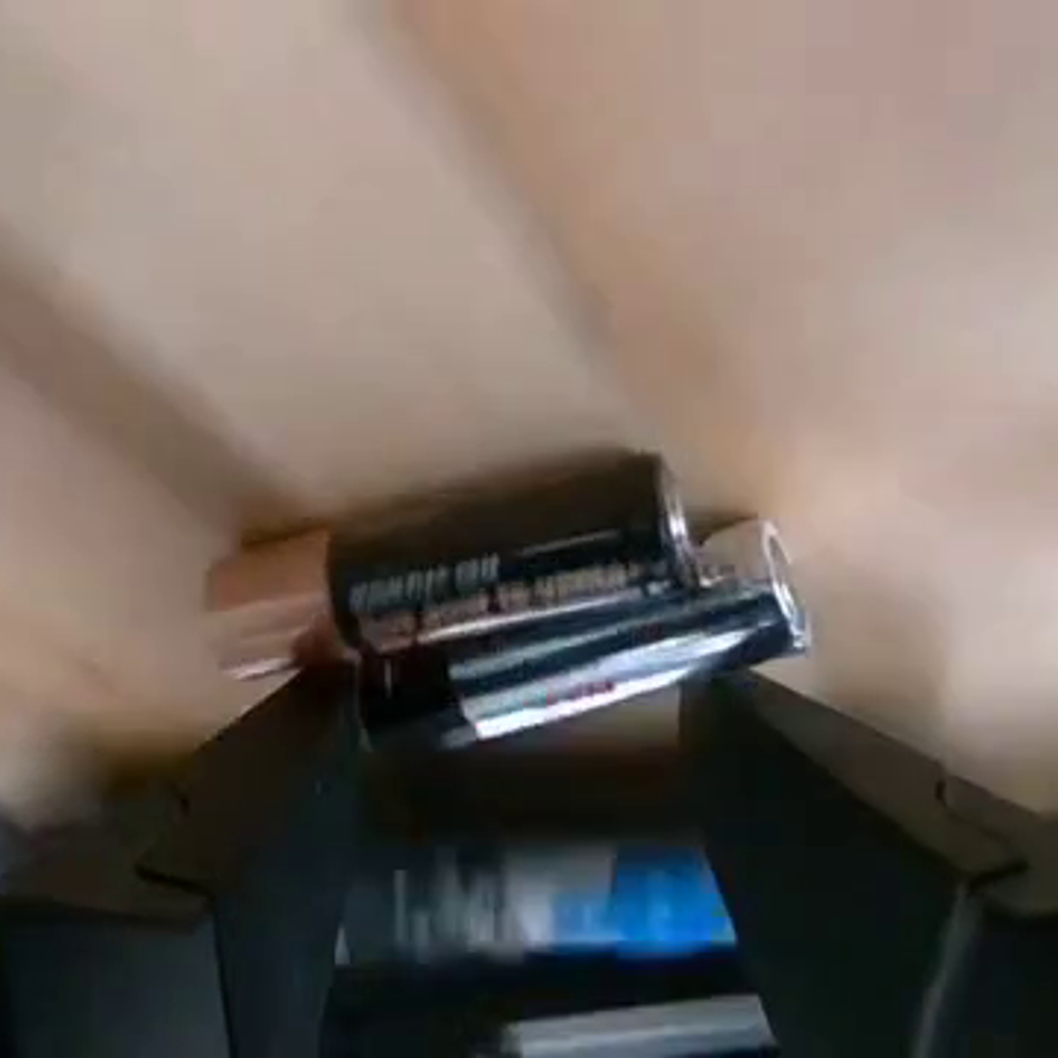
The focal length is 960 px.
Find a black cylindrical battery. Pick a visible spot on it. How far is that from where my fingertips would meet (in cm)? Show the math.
Where the fingertips would meet: at (540, 691), depth: about 10.9 cm
Black cylindrical battery: at (568, 545), depth: about 9.0 cm
Ahead = object depth - fingertip depth = 9.0 - 10.9 = -1.9 cm
Right of the fingertips: about 0.1 cm
Down from the fingertips: about -1.7 cm
Distance = sqrt(ahead^2 + right^2 + down^2) = sqrt((-1.9)^2 + 0.1^2 + (-1.7)^2) = 2.6 cm
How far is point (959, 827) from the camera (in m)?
0.066
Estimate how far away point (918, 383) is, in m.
0.085
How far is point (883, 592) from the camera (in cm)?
10.6
